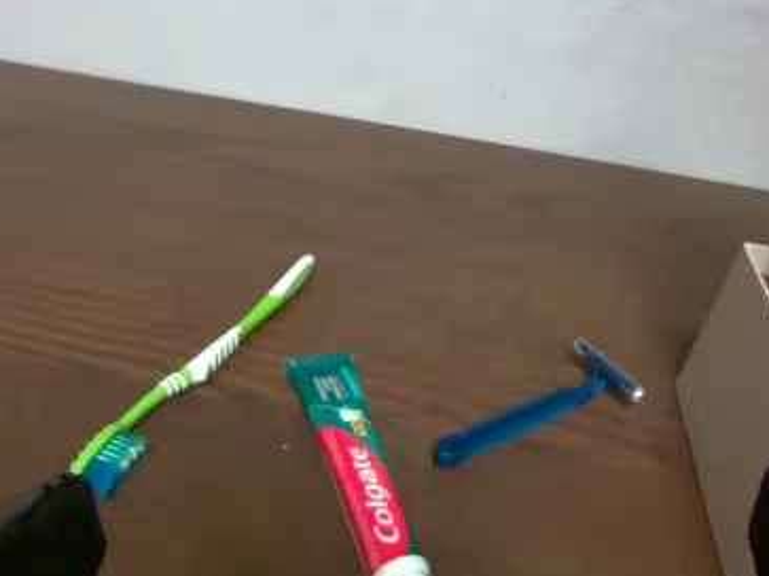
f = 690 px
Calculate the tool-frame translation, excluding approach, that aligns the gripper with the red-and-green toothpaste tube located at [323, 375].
The gripper should go 4.1 cm to the left and 11.9 cm down.
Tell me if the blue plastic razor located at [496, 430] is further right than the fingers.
Yes
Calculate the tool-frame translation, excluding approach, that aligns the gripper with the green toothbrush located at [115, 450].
The sideways and vertical offset from the gripper's axis to the green toothbrush located at [115, 450] is 11.9 cm to the left and 11.8 cm down.
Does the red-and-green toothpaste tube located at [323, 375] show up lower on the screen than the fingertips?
No.
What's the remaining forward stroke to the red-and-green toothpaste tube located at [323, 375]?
Still 19.8 cm.
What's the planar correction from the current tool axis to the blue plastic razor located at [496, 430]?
The in-plane displacement from the gripper axis to the blue plastic razor located at [496, 430] amounts to 4.0 cm to the right and 13.8 cm down.
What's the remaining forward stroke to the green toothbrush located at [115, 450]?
14.5 cm along the approach axis.
